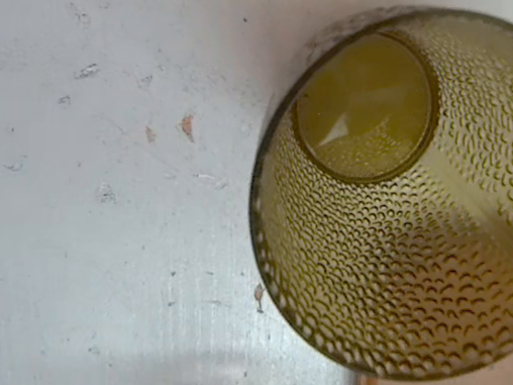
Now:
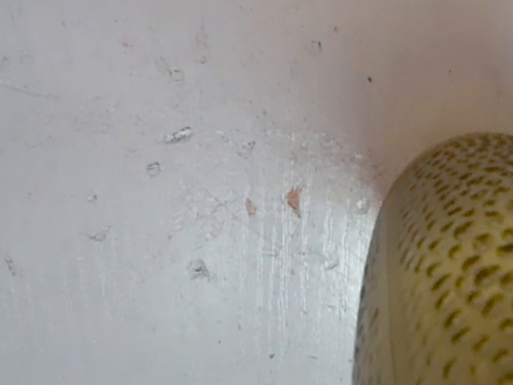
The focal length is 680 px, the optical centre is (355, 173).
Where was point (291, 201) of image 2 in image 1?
[185, 128]
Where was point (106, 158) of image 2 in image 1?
[23, 93]
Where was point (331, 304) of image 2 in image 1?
[223, 221]
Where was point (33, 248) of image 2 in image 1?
out of view
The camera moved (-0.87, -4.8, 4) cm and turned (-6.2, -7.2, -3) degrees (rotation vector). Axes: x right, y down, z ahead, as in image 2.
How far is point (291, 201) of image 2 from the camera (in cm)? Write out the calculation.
In image 1: (185, 128)
Lens distortion: small
With the camera's turn undone = (185, 128) rotated by (6.2, 7.2, 3) degrees = (276, 49)
Shift in y = 49 − 201 = -152 px
Pixels from centre = 49 − 173 = -124 px
Depth = (focal length × move down − pixels from centre × move ahead) ÷ shift = (680 × (-4.8) − (-124) × 4) ÷ (-152) = (-3264 − (-496)) ÷ (-152) = -2768 ÷ (-152) = 18.2 cm
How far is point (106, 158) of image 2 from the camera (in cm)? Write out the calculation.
In image 1: (23, 93)
Lens distortion: small
With the camera's turn undone = (23, 93) rotated by (6.2, 7.2, 3) degrees = (124, 8)
Shift in y = 8 − 158 = -150 px
Pixels from centre = 8 − 173 = -165 px
Depth = (focal length × move down − pixels from centre × move ahead) ÷ shift = (680 × (-4.8) − (-165) × 4) ÷ (-150) = (-3264 − (-660)) ÷ (-150) = -2604 ÷ (-150) = 17.4 cm
